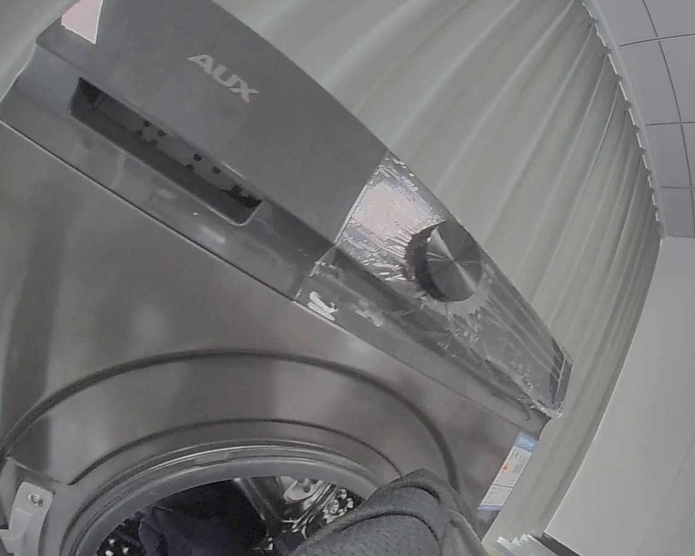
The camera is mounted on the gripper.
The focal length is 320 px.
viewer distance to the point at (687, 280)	165.7 centimeters
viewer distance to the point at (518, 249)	104.1 centimeters
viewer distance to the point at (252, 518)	47.9 centimeters
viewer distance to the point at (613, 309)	154.2 centimeters
